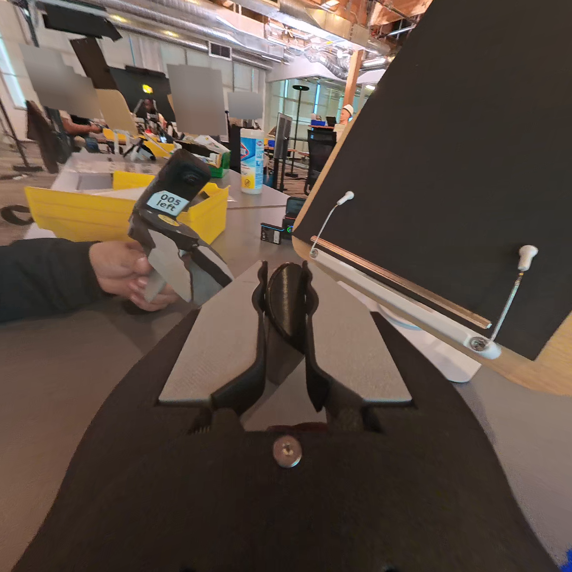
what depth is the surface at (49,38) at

4.241 meters

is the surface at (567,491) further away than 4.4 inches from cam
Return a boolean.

true

